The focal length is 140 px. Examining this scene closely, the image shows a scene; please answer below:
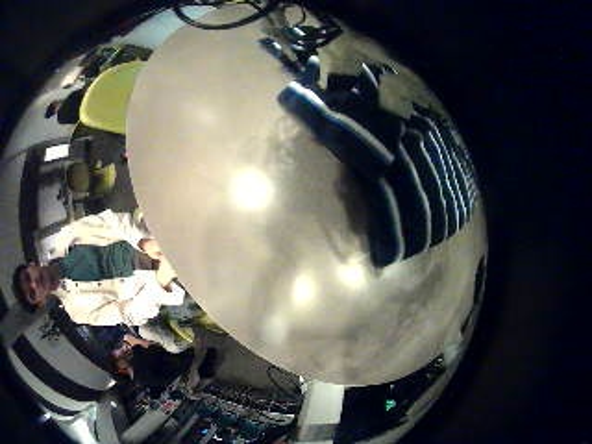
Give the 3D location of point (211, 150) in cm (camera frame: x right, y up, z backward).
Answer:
(-2.4, 7.9, -9.9)

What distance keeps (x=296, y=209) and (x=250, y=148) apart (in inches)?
2.18

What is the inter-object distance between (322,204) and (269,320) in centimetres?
12.0

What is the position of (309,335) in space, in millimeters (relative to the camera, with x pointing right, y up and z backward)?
(71, -93, -118)

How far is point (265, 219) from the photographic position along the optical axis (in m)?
0.10

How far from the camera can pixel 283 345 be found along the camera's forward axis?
0.450 ft

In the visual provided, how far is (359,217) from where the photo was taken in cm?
7.3

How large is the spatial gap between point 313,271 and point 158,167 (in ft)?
0.61

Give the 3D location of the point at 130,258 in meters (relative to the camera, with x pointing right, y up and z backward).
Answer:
(-0.462, -0.050, -0.482)

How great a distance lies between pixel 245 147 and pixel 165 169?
91 millimetres

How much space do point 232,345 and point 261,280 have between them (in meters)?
1.82

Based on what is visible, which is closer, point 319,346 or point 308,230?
point 308,230

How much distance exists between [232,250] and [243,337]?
0.402ft

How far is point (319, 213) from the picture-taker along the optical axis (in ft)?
0.28

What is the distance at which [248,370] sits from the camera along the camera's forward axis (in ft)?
5.17

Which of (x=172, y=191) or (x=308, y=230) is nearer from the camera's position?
(x=308, y=230)

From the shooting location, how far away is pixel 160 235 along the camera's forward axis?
162mm

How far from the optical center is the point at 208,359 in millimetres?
1116

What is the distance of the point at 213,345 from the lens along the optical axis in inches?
58.59

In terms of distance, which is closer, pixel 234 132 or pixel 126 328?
pixel 234 132

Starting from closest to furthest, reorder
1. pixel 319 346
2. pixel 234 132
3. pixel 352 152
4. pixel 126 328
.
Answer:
pixel 352 152, pixel 234 132, pixel 319 346, pixel 126 328

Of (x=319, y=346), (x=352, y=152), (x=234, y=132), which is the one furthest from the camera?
(x=319, y=346)

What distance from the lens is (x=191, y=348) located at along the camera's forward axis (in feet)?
3.35
